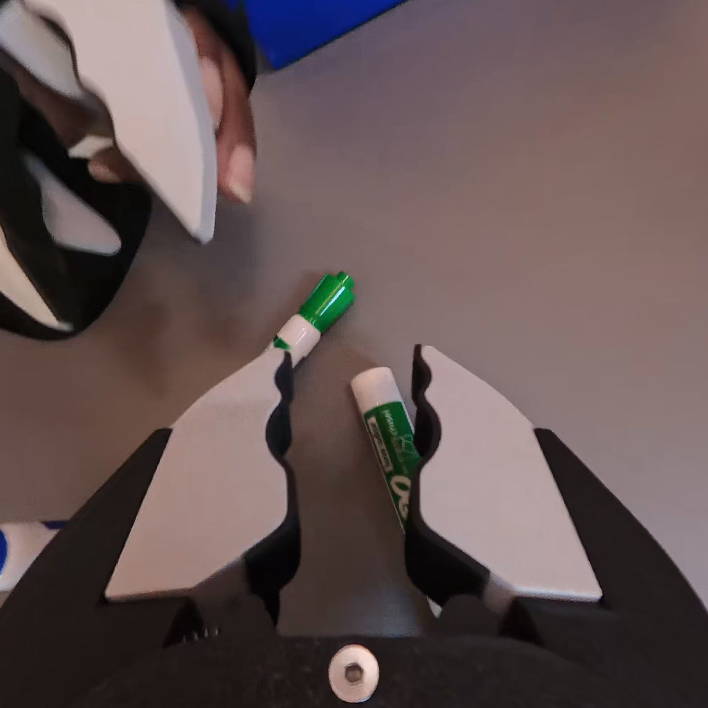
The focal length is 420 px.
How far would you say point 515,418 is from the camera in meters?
0.095

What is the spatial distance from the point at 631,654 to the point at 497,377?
125 mm

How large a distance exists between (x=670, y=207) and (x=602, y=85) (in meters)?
0.072

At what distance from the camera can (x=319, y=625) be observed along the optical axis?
16.0cm

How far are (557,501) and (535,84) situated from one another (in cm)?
21.6

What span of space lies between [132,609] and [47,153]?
0.533 ft

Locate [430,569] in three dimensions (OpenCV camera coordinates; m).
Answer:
(0.013, 0.038, 0.070)

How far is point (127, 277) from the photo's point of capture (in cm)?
26.3

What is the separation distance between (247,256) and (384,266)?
0.265ft

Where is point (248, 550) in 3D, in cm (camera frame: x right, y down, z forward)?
(-1.7, 3.2, 6.5)

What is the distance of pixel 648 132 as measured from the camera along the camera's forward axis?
0.187 m

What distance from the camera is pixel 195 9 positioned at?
0.131 meters

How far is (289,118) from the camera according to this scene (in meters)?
0.264

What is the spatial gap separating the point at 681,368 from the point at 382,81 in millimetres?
212

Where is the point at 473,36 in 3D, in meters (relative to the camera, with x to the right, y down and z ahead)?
(0.065, -0.168, 0.238)

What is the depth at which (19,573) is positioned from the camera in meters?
0.105

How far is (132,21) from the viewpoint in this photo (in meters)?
0.101

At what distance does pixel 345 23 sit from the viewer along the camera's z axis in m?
0.264
